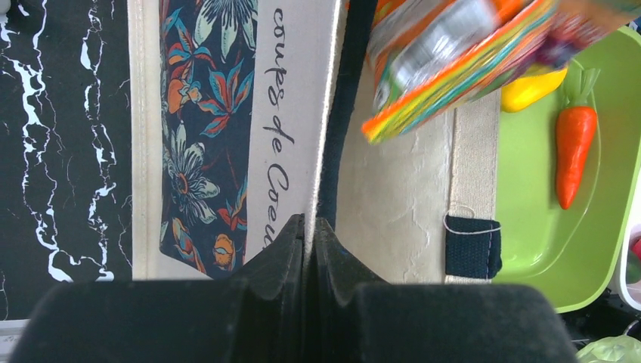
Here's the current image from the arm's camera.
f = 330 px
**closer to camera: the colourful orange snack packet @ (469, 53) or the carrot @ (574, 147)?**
The colourful orange snack packet

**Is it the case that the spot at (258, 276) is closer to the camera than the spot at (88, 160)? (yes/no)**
Yes

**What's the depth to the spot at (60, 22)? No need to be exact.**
Around 323 mm

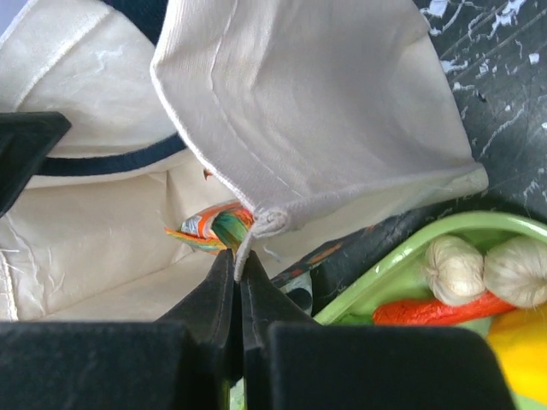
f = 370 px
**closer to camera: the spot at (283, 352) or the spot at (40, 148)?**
The spot at (283, 352)

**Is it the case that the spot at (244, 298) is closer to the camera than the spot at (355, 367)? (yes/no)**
No

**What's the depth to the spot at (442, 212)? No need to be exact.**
Around 323 mm

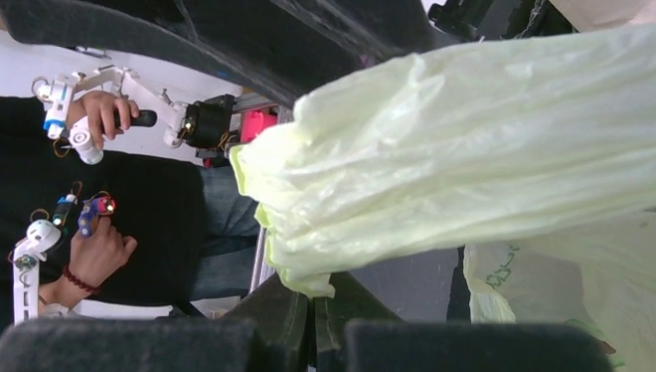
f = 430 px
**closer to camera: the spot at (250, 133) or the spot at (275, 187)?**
The spot at (275, 187)

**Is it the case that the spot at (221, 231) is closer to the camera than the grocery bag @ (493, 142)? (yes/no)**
No

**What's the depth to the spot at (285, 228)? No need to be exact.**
Around 86 mm

